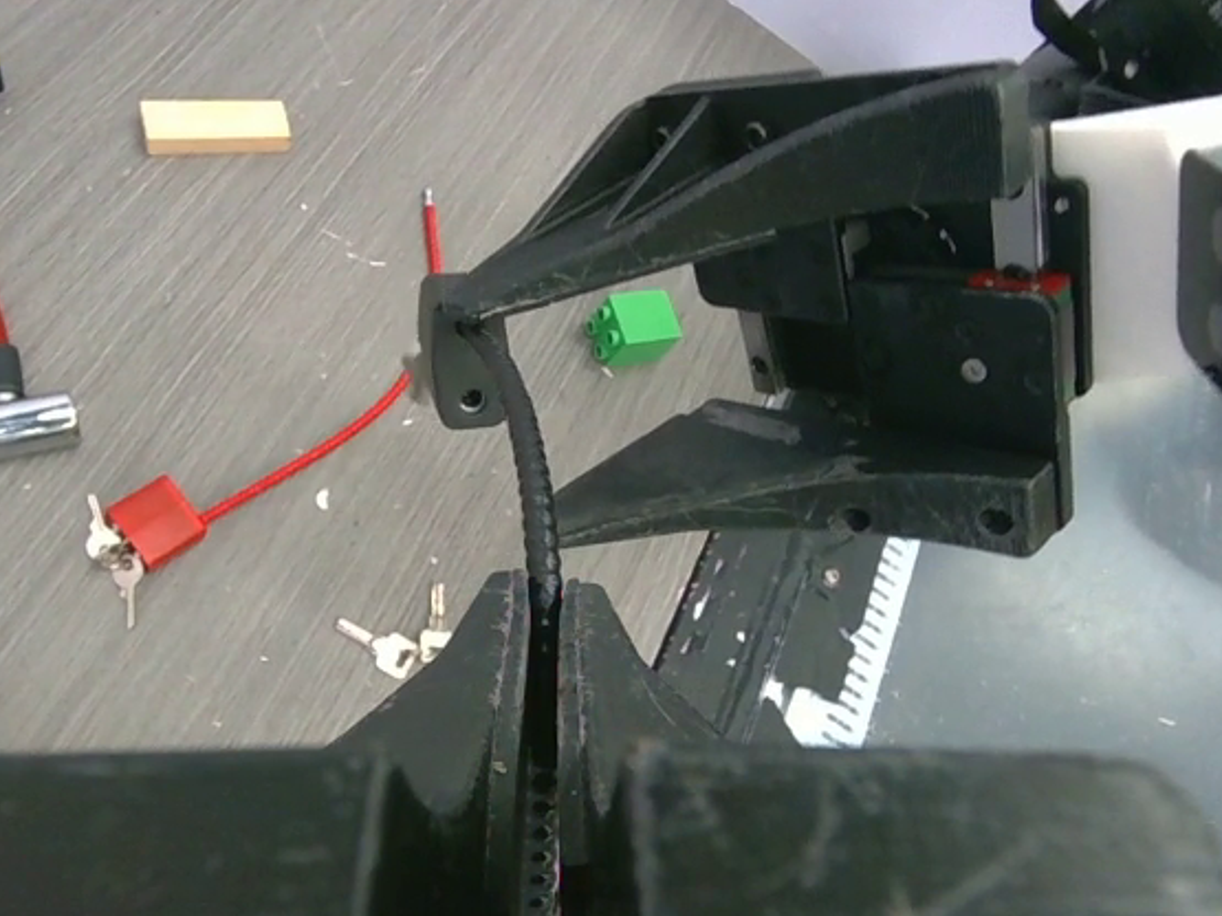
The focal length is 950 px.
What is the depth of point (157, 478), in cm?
43.1
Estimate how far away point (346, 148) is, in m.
0.552
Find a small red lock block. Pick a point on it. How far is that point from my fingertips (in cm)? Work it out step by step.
Where the fingertips would meet: at (534, 588), depth: about 14.9 cm
Small red lock block: at (155, 520), depth: about 42.2 cm
Forward = object depth - fingertip depth = 42.2 - 14.9 = 27.3 cm
Right of the fingertips: about -17.5 cm
Down from the fingertips: about 0.4 cm
Total distance = sqrt(forward^2 + right^2 + down^2) = sqrt(27.3^2 + (-17.5)^2 + 0.4^2) = 32.4 cm
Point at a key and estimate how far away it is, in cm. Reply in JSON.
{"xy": [395, 652], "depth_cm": 45.7}
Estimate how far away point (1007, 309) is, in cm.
19.8
